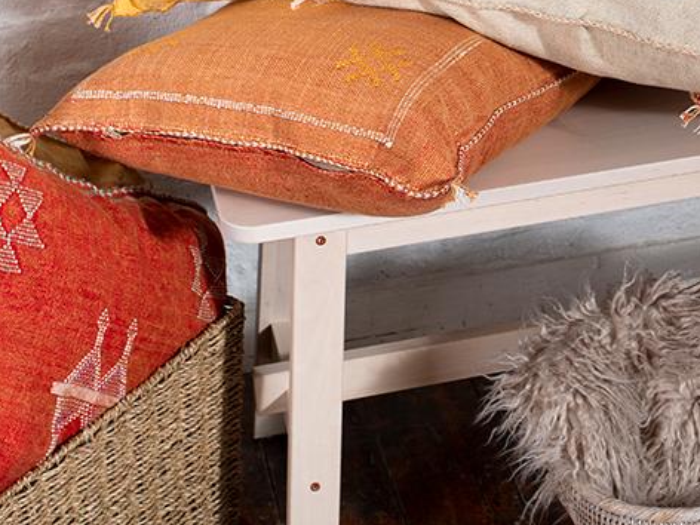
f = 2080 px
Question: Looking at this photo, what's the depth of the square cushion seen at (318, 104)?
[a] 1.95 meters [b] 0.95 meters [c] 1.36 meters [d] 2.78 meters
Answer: [a]

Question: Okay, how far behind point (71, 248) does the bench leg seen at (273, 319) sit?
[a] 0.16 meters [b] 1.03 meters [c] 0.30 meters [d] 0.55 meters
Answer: [d]

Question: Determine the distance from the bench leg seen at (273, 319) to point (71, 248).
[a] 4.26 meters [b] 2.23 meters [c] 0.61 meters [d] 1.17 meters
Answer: [c]

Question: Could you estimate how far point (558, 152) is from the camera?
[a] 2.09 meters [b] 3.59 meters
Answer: [a]

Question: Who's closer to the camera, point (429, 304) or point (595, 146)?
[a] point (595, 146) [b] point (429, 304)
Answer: [a]

